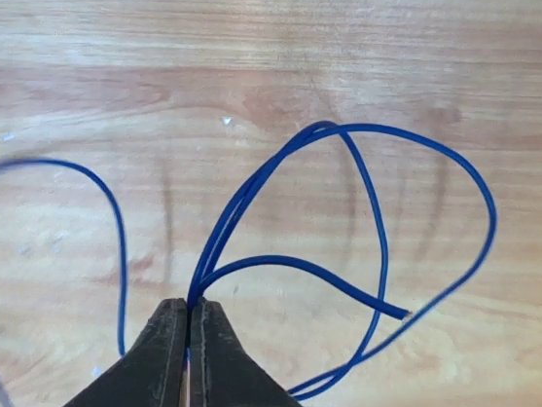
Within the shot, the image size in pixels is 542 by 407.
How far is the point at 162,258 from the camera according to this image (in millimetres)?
208

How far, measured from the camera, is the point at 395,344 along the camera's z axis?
0.740 feet

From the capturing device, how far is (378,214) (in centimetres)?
20.5

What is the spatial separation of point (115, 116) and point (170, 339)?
96 millimetres

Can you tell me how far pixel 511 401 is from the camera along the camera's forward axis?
23.8cm

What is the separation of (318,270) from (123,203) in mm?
68

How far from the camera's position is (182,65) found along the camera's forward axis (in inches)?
7.20

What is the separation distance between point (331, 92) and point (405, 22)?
0.027 m

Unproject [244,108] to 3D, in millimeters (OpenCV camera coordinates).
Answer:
(-8, -28, 189)

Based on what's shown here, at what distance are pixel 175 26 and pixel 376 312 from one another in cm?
11.5

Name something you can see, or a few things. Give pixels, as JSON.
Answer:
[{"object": "blue cable", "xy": [320, 127]}]

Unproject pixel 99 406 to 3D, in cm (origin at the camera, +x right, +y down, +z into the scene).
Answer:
(-2.3, 2.7, 8.0)

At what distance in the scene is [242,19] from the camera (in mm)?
179

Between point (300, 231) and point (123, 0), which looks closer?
point (123, 0)

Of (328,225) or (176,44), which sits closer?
(176,44)

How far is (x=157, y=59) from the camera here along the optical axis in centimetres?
18.2

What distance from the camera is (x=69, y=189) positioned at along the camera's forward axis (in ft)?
0.644
